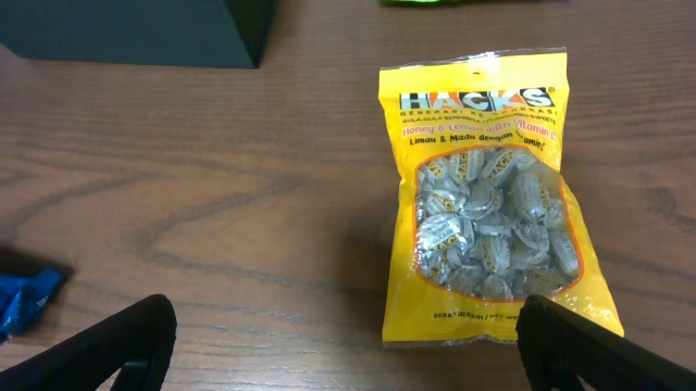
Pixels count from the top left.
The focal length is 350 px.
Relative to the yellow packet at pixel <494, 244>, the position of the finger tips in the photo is lower.
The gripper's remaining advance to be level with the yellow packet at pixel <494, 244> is 8 cm.
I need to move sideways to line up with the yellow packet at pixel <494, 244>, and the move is 7 cm to the right.
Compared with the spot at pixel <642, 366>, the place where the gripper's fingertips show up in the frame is higher.
